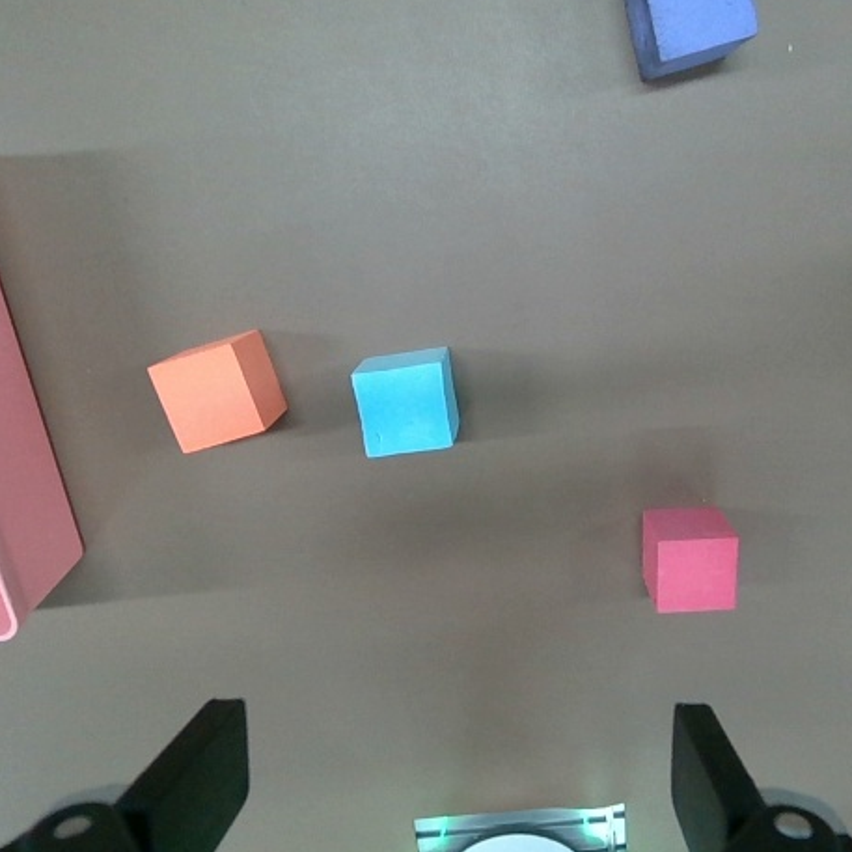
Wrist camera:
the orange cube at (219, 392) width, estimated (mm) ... 78
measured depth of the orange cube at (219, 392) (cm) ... 47.5
